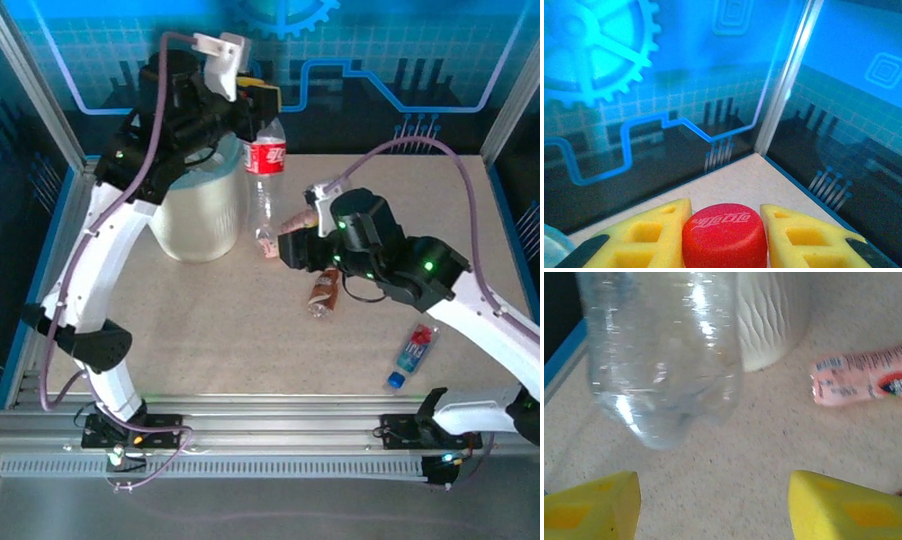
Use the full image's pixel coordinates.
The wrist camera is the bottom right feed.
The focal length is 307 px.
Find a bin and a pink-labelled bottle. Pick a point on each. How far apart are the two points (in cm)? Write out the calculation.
Bin: pixel (773, 284), depth ≈ 34.8 cm
Pink-labelled bottle: pixel (883, 373), depth ≈ 37.1 cm
Offset in the image plane ≈ 17.3 cm
Depth offset = 37.1 − 34.8 = 2.3 cm
Total distance = √(offset in the image plane² + depth offset²) = √(17.3² + 2.3²) = 17.5 cm
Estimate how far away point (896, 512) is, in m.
0.065
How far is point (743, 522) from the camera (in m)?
0.395
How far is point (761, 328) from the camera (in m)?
0.404
